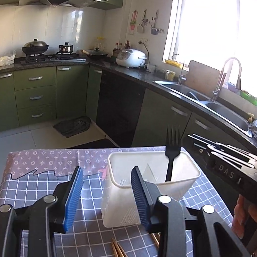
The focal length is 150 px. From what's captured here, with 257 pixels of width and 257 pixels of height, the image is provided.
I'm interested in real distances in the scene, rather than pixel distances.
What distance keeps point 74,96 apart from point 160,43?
1193 millimetres

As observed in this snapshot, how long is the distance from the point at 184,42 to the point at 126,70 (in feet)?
2.385

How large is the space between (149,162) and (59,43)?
2.078 meters

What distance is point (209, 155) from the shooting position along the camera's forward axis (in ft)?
0.447

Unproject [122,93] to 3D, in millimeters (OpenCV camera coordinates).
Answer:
(-46, -306, 1291)

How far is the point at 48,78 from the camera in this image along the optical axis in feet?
4.450

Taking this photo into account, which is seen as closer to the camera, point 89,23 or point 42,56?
point 42,56

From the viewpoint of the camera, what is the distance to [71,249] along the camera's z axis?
0.192 metres

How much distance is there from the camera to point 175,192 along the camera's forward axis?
212 millimetres

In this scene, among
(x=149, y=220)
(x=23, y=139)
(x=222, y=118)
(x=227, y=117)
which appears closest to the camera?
(x=149, y=220)

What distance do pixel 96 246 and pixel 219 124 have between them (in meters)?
0.796

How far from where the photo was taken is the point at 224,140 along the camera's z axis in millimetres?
713

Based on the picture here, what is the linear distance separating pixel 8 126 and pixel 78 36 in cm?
152.6

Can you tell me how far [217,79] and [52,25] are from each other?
1998mm

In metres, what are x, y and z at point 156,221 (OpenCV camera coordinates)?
(0.016, 0.046, 0.064)

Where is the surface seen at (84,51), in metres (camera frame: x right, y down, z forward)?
(-0.497, -0.940, 1.579)

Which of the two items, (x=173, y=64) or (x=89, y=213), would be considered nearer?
(x=89, y=213)

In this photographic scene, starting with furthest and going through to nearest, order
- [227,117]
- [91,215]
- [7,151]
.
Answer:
[7,151], [227,117], [91,215]

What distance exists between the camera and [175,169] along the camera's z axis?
25.9 centimetres

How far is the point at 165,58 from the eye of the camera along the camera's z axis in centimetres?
149.9

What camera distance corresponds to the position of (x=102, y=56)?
178.1cm

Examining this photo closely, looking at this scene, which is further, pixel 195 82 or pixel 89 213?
pixel 195 82

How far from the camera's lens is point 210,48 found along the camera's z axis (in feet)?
3.826
